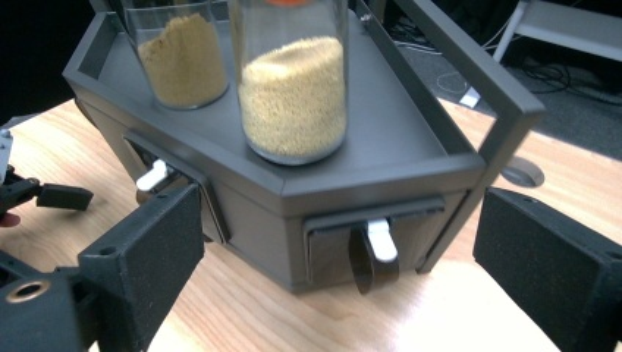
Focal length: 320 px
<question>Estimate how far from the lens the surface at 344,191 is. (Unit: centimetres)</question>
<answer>15.9</answer>
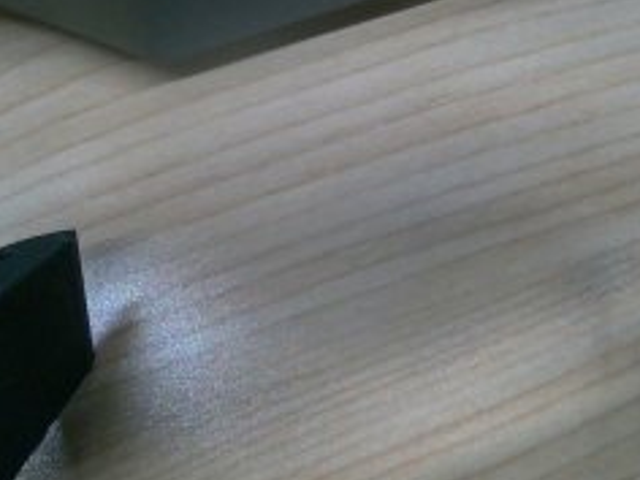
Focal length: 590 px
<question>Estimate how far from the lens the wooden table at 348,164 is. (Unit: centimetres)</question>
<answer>13.9</answer>
